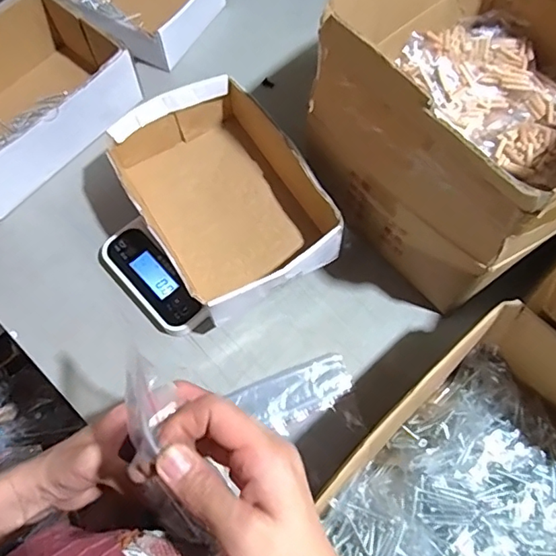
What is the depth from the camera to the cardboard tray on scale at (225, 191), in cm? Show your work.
Opposite edges: (164, 93), (286, 279)
Real size across the line of sight ≈ 24.3 cm
Size in pixels = √((286 - 164)² + (279 - 93)²) = 222 px
Focal length ≈ 510 px
Depth = focal length · real size / size in pixels = 510 · 24.3 / 222 = 55.8 cm
